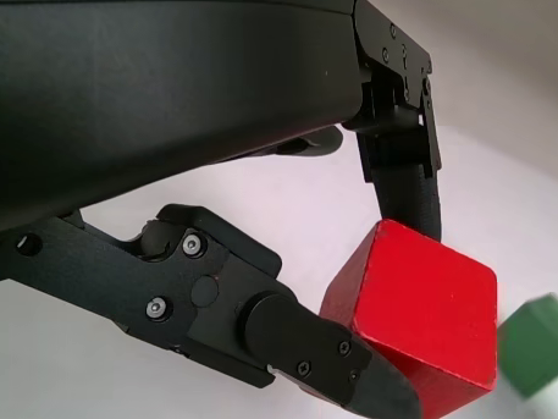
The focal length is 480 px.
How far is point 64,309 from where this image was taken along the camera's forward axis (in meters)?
0.193

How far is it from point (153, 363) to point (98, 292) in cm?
12.2

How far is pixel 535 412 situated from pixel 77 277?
30.0 centimetres

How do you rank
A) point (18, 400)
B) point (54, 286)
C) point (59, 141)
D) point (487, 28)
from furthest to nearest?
point (487, 28) > point (18, 400) > point (54, 286) > point (59, 141)

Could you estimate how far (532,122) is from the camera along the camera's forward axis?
536 mm

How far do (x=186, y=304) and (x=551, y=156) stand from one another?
1.997ft

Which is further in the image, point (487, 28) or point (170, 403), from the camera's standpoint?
point (487, 28)

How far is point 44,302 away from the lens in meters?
0.192

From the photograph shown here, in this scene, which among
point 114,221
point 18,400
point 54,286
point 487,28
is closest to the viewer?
point 54,286

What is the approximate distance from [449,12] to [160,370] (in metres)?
0.422

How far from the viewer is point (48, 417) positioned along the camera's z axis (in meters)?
0.161

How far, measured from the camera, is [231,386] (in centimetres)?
19.3

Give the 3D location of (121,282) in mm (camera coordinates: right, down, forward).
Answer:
(-26, 12, 81)

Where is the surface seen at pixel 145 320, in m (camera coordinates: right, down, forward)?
(-0.022, 0.019, 0.083)

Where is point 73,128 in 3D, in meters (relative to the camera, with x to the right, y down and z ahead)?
(-0.021, -0.008, 0.051)

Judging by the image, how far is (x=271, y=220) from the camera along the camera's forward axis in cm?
29.2

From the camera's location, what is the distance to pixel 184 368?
19.3 cm

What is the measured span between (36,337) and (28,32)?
158mm

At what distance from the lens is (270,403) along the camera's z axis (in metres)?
0.195

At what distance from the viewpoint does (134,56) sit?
0.179 feet

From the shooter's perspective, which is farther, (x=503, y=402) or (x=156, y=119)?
(x=503, y=402)

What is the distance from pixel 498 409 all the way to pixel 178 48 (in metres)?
0.285

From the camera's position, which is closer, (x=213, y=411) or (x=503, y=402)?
(x=213, y=411)
